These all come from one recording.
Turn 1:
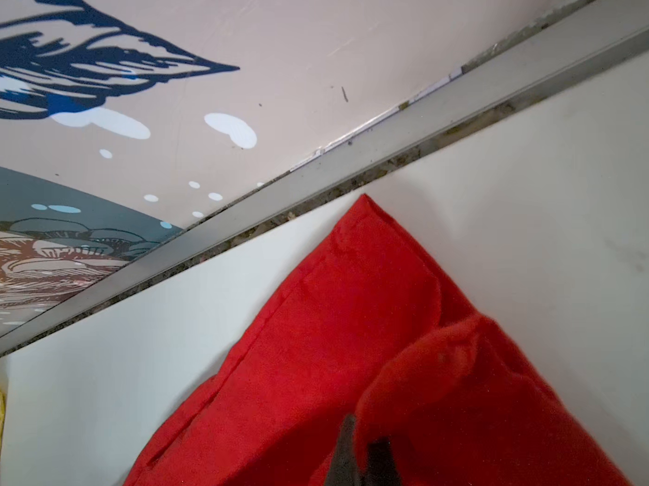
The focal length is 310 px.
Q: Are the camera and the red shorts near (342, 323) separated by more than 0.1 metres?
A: yes
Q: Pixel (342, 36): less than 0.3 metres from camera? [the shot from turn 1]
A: yes
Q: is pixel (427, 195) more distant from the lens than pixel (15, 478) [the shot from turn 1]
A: no
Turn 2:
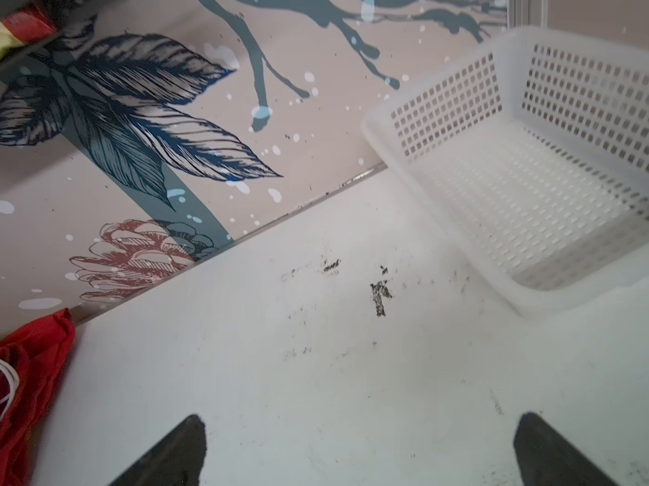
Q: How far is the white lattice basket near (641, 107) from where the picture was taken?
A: Approximately 0.283 metres.
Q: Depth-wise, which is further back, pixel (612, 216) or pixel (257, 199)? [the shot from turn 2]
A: The more distant is pixel (257, 199).
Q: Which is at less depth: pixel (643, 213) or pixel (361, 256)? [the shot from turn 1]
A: Pixel (643, 213) is nearer the lens.
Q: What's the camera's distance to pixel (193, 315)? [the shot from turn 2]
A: Estimated at 0.506 metres.
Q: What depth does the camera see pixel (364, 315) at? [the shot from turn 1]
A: Maybe 0.130 metres.
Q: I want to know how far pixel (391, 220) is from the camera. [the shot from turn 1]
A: Depth: 0.133 metres.
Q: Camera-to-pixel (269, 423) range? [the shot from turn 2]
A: That's 0.339 metres.
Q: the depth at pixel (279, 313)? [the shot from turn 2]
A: The depth is 0.429 metres.
